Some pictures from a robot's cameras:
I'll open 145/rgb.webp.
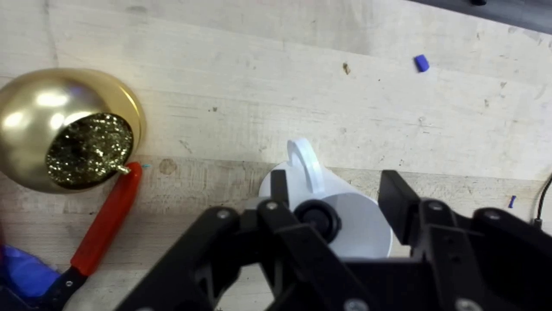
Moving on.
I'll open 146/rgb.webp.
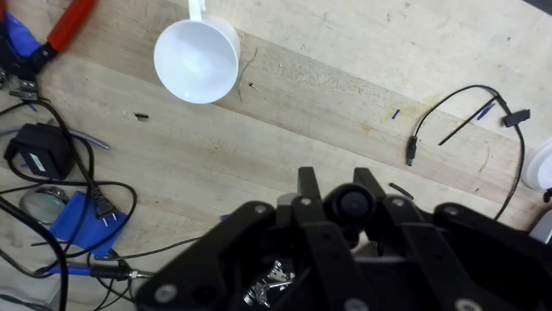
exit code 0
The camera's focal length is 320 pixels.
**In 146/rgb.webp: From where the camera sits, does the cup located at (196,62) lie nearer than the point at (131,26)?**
Yep.

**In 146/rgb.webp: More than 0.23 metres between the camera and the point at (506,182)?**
Yep.

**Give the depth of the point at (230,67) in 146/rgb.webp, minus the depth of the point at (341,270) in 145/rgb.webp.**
0.198 metres.

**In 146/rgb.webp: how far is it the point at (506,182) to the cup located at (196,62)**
0.455 metres.

